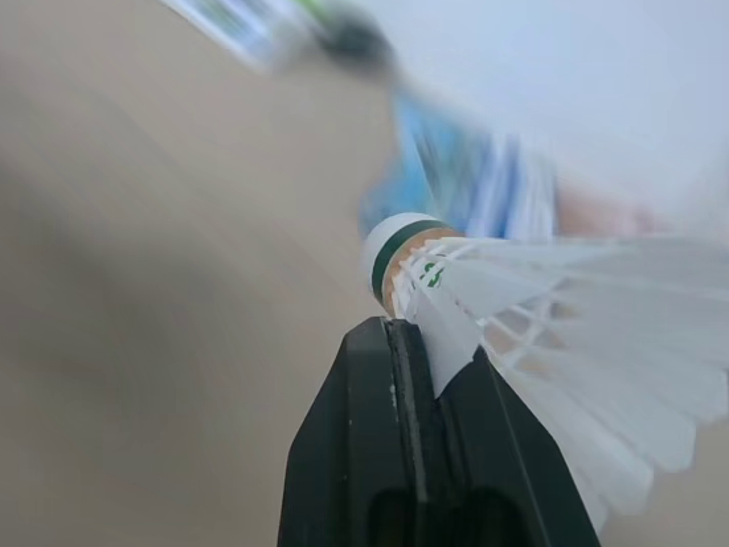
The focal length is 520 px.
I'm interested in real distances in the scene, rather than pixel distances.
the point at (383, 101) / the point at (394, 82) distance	2.7 inches
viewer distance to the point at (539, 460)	2.4 inches
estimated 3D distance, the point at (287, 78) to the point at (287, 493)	16.9 inches
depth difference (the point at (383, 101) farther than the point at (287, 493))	16.8 inches
